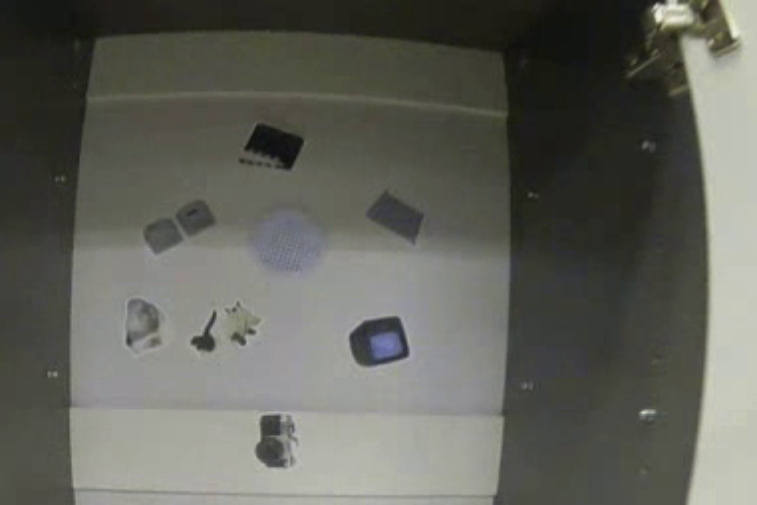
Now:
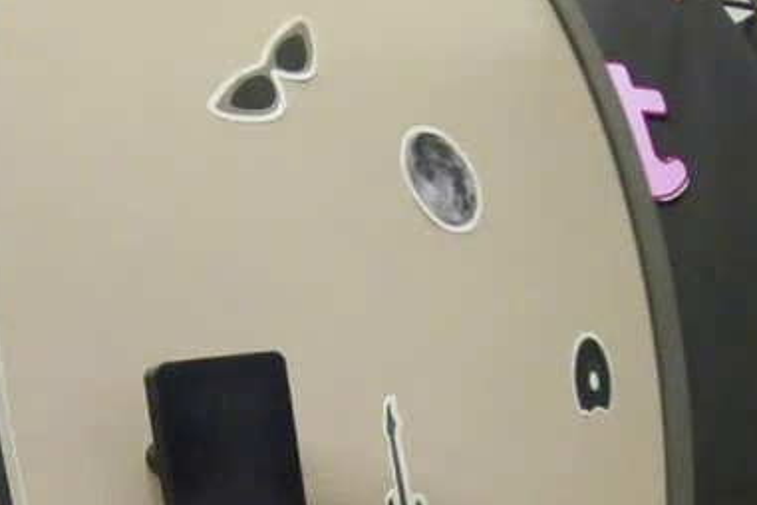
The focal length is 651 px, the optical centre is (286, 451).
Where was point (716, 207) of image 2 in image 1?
hidden
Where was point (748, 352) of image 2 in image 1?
hidden
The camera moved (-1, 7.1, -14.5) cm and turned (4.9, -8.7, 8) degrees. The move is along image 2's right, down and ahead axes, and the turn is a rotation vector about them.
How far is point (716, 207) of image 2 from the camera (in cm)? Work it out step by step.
Match in image 1: hidden, so can't triangulate
Estimated depth ≈ 79.0 cm
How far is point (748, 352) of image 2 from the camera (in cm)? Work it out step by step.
Match in image 1: hidden, so can't triangulate
Estimated depth ≈ 81.1 cm
